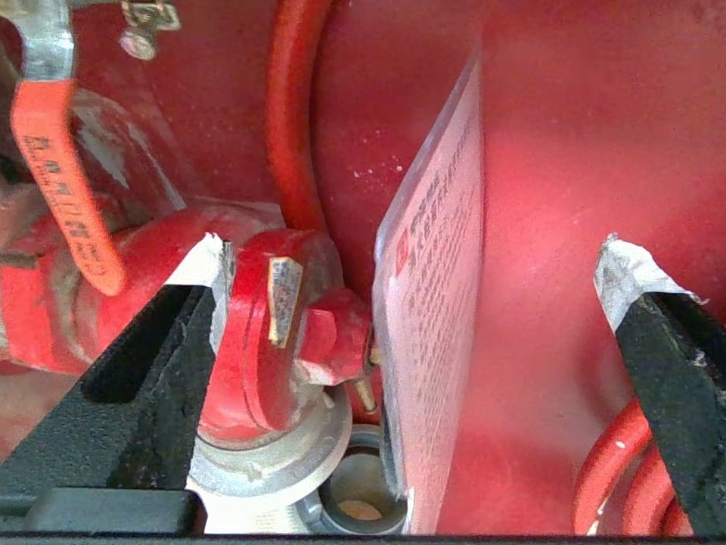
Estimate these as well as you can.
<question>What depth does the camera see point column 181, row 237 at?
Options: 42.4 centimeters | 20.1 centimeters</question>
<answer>20.1 centimeters</answer>
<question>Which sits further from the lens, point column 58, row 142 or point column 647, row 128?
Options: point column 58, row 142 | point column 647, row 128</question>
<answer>point column 647, row 128</answer>
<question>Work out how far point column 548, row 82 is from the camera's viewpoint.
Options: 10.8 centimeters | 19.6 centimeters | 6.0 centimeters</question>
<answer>19.6 centimeters</answer>
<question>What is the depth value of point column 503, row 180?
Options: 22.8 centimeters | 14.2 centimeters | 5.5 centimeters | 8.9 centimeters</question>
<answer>22.8 centimeters</answer>
